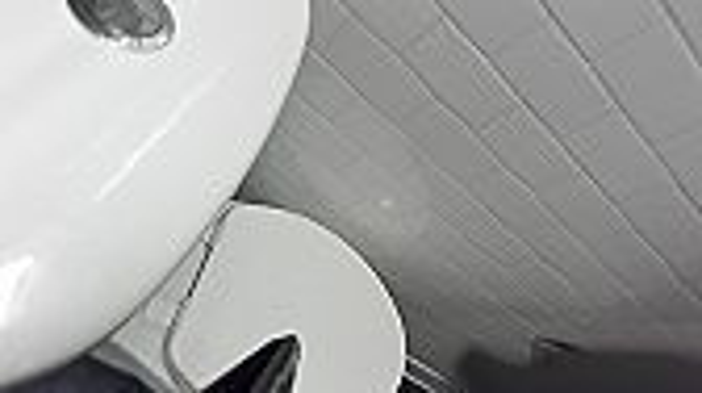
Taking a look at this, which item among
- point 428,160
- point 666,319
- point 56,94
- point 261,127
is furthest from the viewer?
point 666,319

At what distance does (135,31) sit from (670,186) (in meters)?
0.642

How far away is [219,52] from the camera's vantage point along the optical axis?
0.276m

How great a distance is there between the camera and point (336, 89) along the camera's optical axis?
55.5 centimetres

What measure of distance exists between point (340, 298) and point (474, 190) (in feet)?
1.030

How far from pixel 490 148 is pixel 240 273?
1.429ft

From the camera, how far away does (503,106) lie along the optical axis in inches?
19.52

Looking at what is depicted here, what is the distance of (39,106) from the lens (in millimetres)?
193

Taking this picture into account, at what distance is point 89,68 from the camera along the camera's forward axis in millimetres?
213

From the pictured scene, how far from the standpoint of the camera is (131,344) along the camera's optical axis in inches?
19.68

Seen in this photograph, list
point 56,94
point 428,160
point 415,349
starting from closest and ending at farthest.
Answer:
point 56,94 → point 428,160 → point 415,349

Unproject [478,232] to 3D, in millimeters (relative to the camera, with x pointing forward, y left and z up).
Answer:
(687, -243, -46)

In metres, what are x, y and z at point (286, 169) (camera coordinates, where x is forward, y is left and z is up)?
(0.717, 0.114, 0.072)

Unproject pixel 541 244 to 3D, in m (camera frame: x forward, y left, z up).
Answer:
(0.664, -0.347, -0.067)

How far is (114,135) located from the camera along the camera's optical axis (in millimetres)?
209

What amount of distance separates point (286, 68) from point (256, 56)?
1.06 inches

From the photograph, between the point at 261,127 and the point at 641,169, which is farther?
the point at 641,169

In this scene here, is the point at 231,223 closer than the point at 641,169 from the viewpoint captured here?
No

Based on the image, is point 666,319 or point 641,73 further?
point 666,319

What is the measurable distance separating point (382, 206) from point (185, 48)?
1.655ft

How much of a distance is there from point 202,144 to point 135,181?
0.048 m

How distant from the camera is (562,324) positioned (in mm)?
830

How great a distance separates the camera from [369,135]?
599 millimetres
